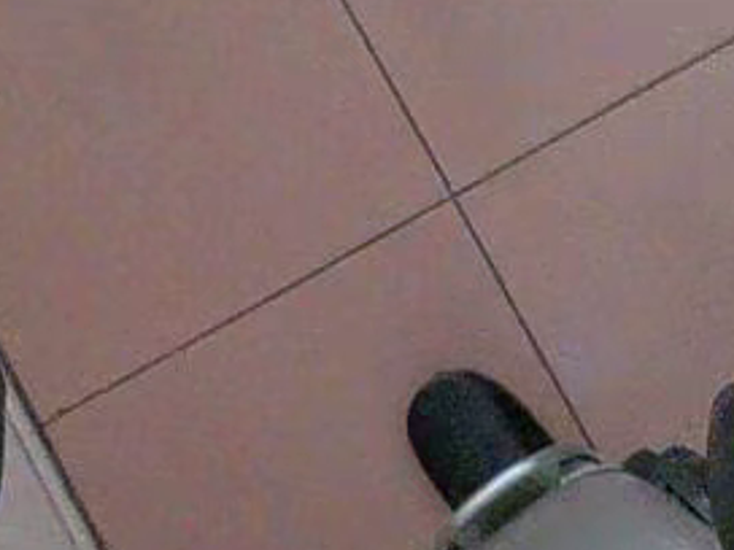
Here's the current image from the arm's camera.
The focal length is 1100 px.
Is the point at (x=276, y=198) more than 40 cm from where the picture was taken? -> Yes.
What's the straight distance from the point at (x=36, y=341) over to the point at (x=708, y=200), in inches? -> 16.7 in.
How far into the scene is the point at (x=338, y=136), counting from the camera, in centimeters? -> 67.9 cm.
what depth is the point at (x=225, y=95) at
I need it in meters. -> 0.691 m.
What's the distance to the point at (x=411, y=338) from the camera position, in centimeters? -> 67.0 cm.
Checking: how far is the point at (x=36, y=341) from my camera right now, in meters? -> 0.703 m.
